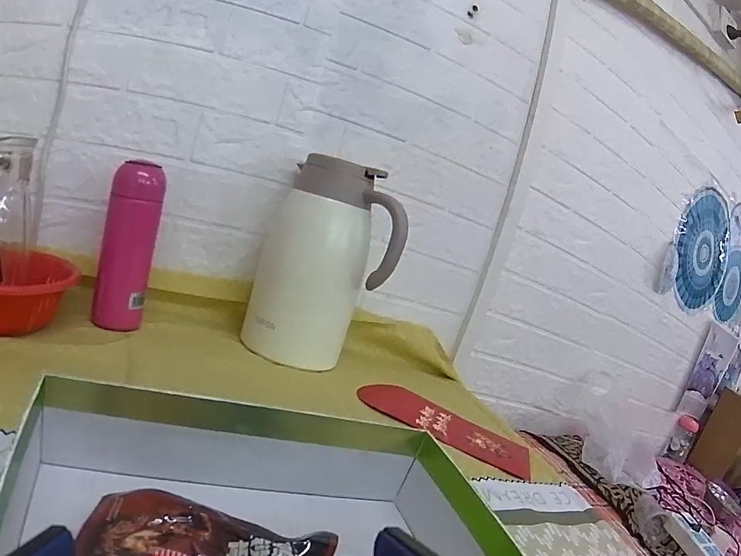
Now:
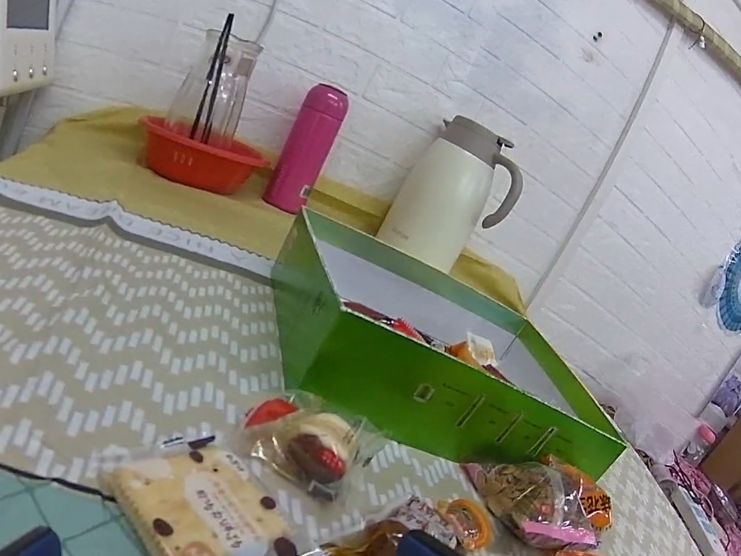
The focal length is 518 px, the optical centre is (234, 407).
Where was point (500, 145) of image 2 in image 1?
[372, 178]
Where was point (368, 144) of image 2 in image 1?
[211, 217]
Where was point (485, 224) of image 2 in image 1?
[370, 285]
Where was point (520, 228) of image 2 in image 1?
[425, 267]
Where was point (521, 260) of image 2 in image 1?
[434, 305]
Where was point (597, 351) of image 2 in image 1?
[548, 381]
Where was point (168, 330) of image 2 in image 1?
out of view
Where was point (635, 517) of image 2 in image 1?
out of view
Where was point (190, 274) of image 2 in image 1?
out of view
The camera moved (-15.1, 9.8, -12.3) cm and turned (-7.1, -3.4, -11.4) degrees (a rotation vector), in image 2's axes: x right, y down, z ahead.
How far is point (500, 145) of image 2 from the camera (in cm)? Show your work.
Match in image 1: (372, 178)
Lens distortion: too large to triangulate
Depth ~ 62.7 cm
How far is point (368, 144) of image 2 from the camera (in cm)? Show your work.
Match in image 1: (211, 217)
Lens distortion: too large to triangulate
Depth ~ 73.3 cm
